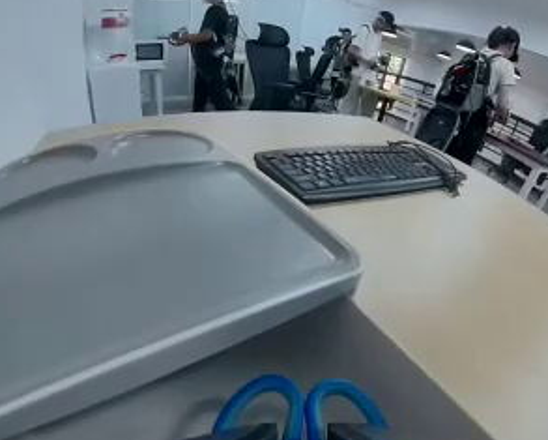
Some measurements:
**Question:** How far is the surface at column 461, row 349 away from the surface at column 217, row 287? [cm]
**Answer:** Somewhere around 20.2 cm.

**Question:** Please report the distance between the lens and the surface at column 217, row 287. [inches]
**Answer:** 4.2 in or so.

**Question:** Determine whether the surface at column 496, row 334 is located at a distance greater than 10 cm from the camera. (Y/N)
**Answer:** Y

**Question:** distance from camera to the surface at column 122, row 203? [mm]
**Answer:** Roughly 156 mm from the viewpoint.

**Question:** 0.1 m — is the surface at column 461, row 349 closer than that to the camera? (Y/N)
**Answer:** N

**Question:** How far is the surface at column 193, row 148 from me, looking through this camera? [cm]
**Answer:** Somewhere near 23.7 cm.

